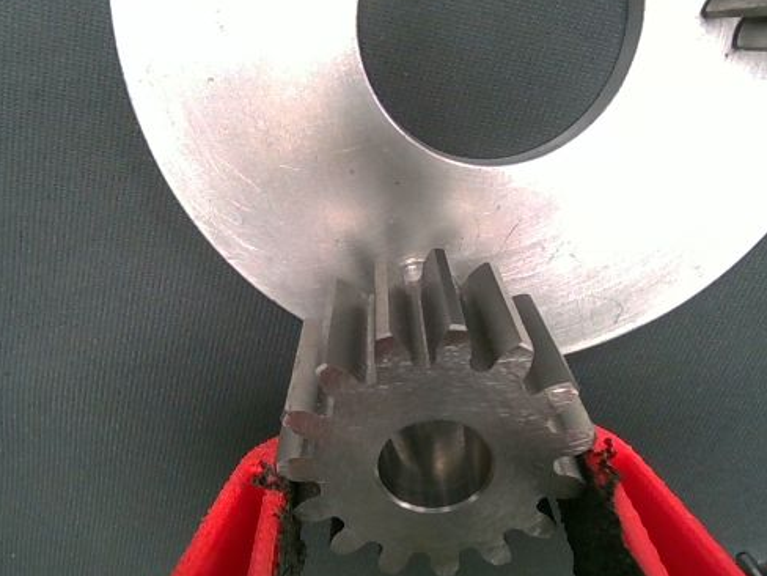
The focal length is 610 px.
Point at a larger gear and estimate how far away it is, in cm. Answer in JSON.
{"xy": [436, 417], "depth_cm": 7.7}
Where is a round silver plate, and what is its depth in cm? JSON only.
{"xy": [610, 224], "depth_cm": 11.7}
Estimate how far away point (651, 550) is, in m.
0.068
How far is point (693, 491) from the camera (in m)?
0.153
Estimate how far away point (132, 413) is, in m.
0.143
